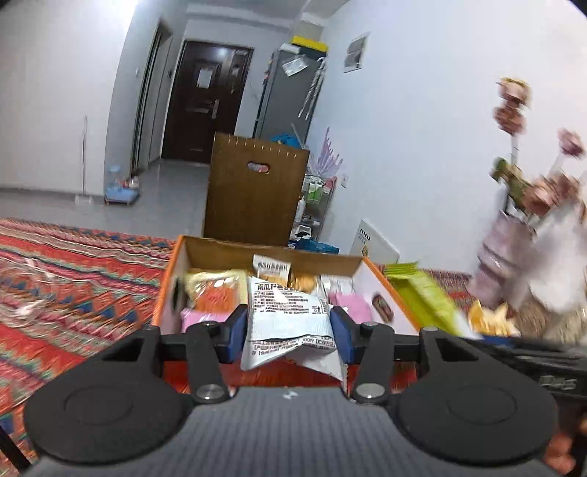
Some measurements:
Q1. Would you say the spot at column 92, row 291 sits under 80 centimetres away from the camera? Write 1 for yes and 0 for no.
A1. 1

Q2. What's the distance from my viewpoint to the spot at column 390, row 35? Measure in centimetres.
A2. 132.8 centimetres from the camera.

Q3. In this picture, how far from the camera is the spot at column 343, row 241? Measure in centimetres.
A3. That's 175.7 centimetres.

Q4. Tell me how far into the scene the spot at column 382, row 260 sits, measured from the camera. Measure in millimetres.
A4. Close to 1307 millimetres.

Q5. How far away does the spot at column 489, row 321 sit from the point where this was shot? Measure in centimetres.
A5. The camera is 43.5 centimetres from the spot at column 489, row 321.

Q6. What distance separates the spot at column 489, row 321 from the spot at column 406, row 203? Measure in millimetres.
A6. Best guess: 849 millimetres.

